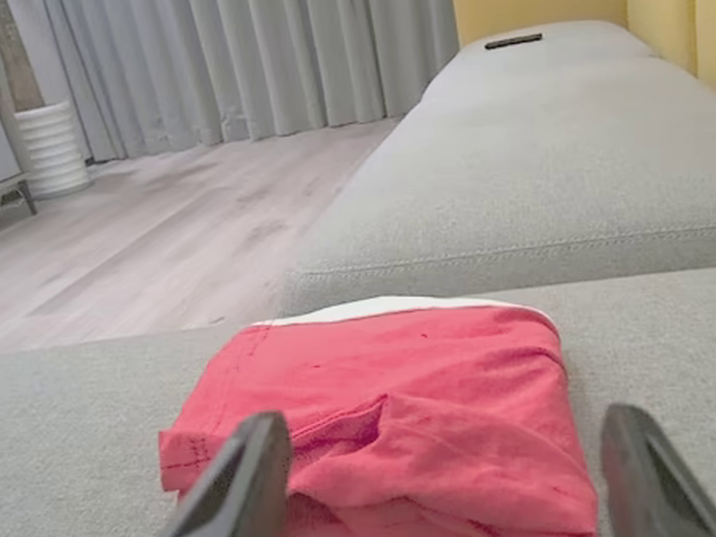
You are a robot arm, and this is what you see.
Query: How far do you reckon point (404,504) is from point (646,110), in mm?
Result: 864 millimetres.
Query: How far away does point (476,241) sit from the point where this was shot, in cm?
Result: 71.4 centimetres.
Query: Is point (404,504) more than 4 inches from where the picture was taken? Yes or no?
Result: Yes.
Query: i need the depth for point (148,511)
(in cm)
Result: 31.7 centimetres.
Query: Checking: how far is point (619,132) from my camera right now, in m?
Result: 0.881 metres.
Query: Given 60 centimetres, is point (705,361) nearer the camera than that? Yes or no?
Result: Yes.
